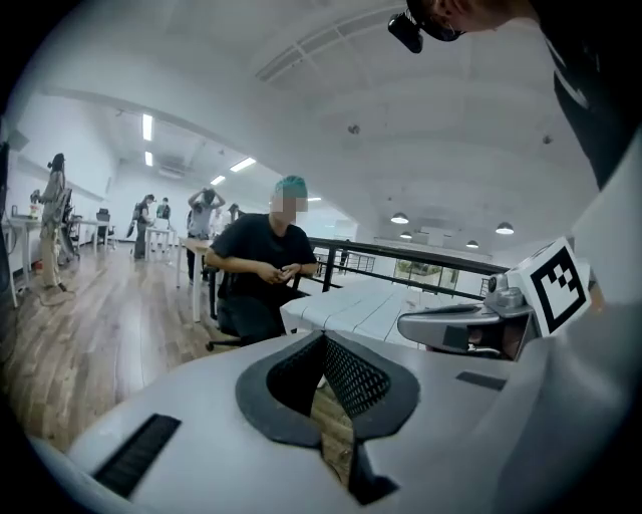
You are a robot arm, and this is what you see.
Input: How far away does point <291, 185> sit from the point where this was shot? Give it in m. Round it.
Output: 0.7 m
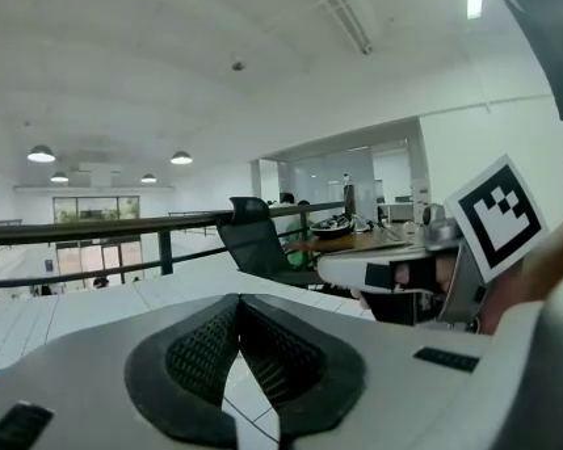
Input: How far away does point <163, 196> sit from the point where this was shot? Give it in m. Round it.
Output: 5.5 m
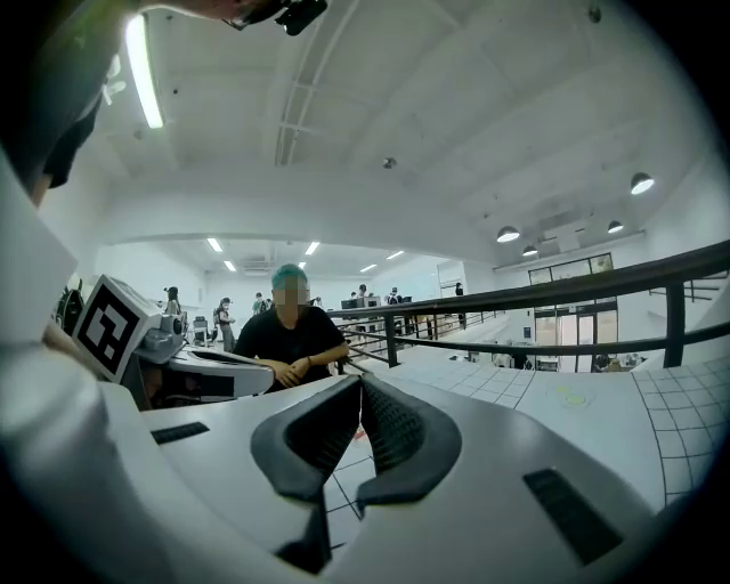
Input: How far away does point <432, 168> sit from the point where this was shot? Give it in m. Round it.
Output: 2.8 m
